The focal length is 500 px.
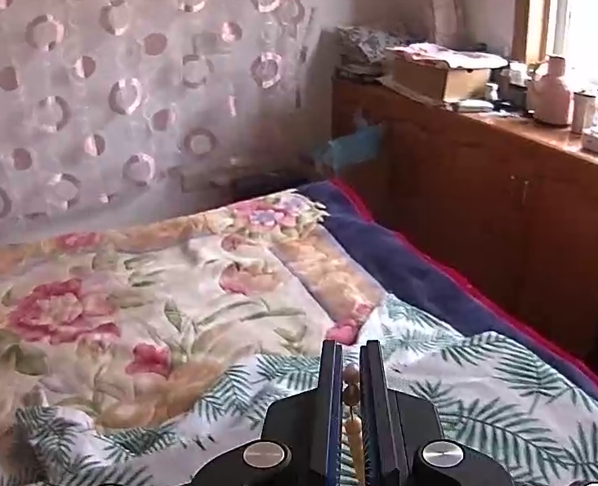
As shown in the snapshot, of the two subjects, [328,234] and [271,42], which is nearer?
[328,234]

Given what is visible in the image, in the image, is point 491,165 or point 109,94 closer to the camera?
point 491,165

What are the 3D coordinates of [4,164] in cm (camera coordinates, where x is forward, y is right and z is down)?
(174.6, -118.5, -30.0)

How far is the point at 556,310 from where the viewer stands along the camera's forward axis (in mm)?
1455

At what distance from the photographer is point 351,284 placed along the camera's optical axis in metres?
1.146

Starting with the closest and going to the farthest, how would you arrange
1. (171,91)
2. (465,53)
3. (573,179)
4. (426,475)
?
1. (426,475)
2. (573,179)
3. (465,53)
4. (171,91)

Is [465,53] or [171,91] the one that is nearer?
[465,53]

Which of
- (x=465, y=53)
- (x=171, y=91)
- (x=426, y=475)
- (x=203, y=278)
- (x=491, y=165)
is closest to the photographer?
(x=426, y=475)

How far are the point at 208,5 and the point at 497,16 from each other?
119.8cm

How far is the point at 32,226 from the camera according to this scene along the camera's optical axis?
1.897 m

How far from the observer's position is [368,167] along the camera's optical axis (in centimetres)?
198.5

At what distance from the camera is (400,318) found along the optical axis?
1004 mm

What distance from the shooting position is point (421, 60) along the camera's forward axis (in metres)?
1.725

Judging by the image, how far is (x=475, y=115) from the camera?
64.12 inches

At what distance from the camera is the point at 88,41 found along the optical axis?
171.8 centimetres

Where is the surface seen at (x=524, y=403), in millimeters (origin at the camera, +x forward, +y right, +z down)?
(439, 217, 159)

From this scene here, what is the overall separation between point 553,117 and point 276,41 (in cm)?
118.9

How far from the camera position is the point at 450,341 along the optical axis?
3.089 ft

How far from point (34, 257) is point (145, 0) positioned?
1111mm

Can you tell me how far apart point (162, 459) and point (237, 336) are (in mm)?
588

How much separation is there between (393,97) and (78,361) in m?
1.537

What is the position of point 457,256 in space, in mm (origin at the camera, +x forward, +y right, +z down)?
(1815, 592, 54)

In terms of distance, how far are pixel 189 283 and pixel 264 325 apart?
0.831 feet
